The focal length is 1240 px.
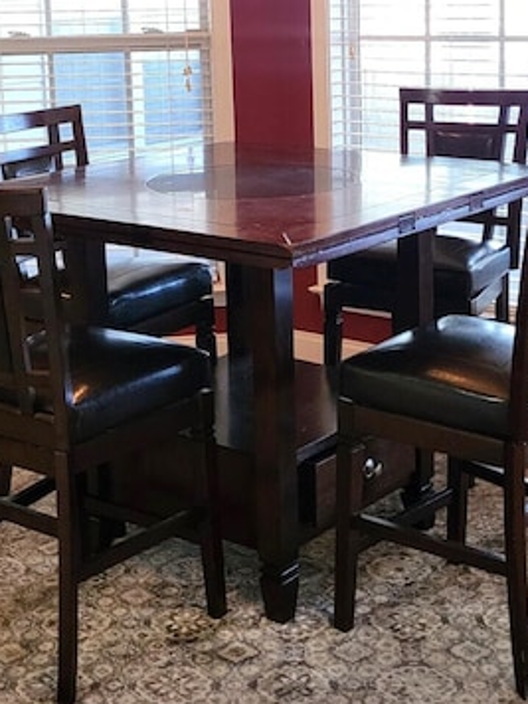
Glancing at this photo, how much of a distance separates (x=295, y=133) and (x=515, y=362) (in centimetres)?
214

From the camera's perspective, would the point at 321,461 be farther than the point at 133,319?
No

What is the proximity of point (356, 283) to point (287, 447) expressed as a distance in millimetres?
939

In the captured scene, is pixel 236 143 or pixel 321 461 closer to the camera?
pixel 321 461

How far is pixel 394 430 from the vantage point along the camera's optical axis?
2.53m

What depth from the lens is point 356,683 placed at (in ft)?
8.36

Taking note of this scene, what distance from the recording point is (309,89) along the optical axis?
4235 millimetres

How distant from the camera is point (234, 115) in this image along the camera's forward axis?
431 cm

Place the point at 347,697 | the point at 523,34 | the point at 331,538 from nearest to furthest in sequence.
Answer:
the point at 347,697 → the point at 331,538 → the point at 523,34

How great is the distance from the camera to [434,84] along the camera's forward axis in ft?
13.2

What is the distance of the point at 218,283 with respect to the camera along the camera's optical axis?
4511mm

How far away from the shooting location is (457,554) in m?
2.49

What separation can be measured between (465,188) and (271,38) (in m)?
1.59

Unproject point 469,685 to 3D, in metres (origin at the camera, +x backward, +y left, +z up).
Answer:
(-2.53, -0.40, -0.64)

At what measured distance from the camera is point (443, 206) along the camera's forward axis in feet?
8.89

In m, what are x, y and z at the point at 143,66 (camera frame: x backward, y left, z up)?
(-4.22, 0.42, 0.99)

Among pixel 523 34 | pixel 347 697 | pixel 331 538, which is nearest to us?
pixel 347 697

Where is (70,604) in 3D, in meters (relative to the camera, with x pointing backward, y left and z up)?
(-2.45, 0.37, -0.47)

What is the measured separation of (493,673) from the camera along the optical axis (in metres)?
2.57

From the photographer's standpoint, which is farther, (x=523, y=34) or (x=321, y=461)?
(x=523, y=34)

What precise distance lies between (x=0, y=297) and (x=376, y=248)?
1.42 metres

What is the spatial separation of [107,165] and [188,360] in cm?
98

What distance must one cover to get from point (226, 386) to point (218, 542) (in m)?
0.54
